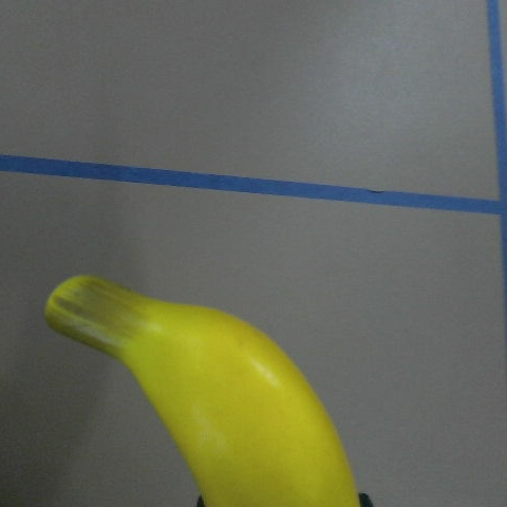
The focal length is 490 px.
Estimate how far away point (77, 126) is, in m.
0.308
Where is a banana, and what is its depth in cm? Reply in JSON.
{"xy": [247, 423], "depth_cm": 12.8}
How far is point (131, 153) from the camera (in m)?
0.311
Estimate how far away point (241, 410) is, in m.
0.130
